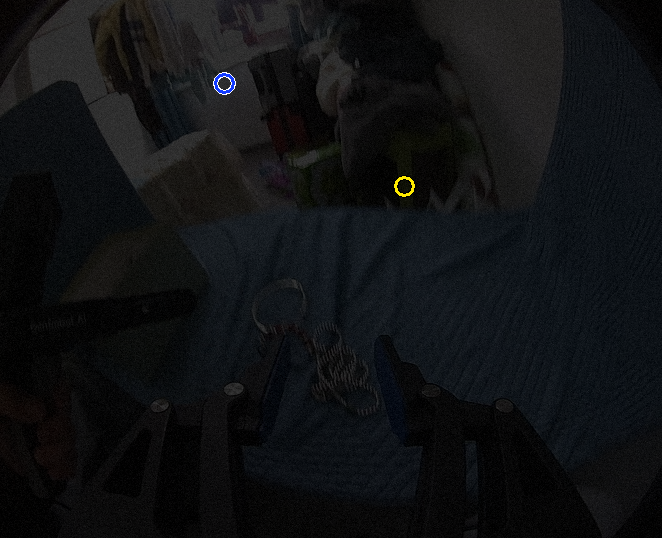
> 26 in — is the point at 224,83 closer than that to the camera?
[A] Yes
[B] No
B
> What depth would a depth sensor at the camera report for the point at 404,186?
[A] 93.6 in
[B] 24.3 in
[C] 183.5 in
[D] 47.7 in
B
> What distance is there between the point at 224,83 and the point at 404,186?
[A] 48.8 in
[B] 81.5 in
B
